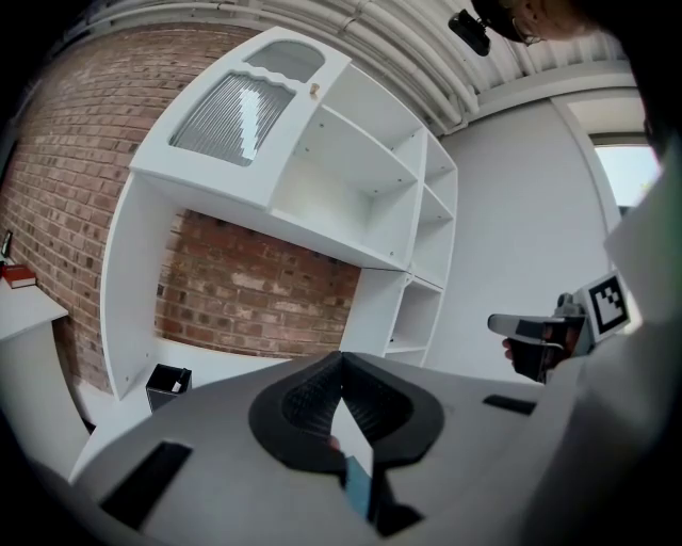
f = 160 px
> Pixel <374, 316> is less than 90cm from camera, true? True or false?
True.
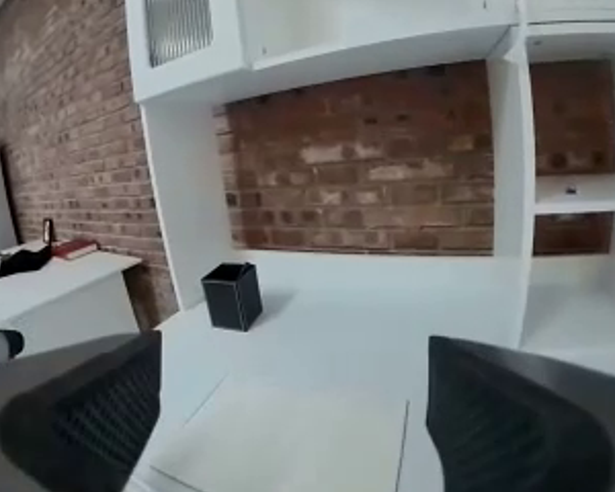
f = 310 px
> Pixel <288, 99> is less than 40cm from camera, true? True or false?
False.
